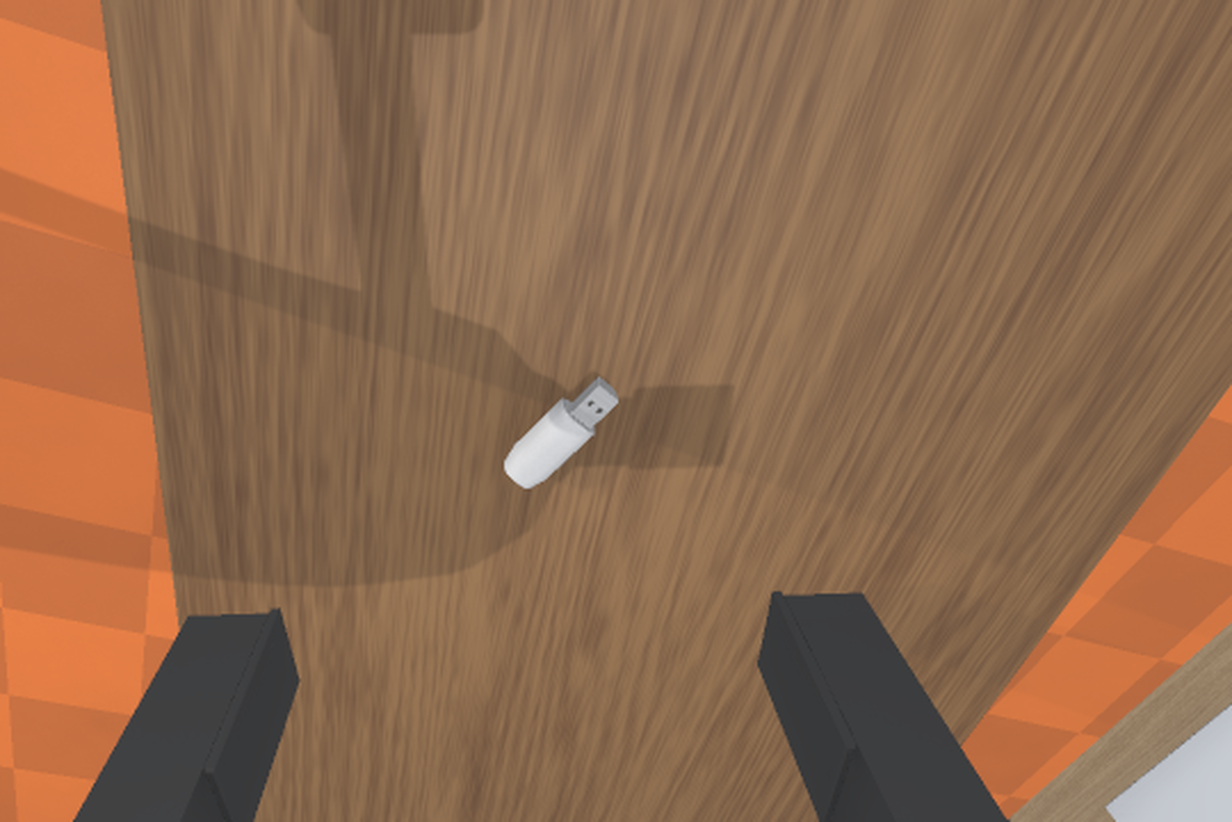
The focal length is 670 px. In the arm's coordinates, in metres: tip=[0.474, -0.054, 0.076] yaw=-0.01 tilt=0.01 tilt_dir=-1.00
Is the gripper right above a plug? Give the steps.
Plug: pixel (560, 434)
Spot straight below the gripper: (520, 407)
Gap right in the picture ≈ 0.011 m
Gap up in the picture ≈ -0.002 m
Picture right, in the arm's axes = (cos(yaw), sin(yaw)) = (cos(-0.01), sin(-0.01)) = (1.000, -0.010)
Picture up, in the arm's axes = (-sin(yaw), cos(yaw)) = (0.010, 1.000)
Move = gap right × picture right + gap up × picture up = 0.011 × (1.000, -0.010) + (-0.002) × (0.010, 1.000) = (0.011, -0.002) m
Goal = tip + move = (0.474, -0.054) + (0.011, -0.002) = (0.485, -0.056) m
Distance to move = √(0.011² + (-0.002)²) = 0.011 m
Lined up (within 0.02 m)? 0.011 < 0.02, so yes
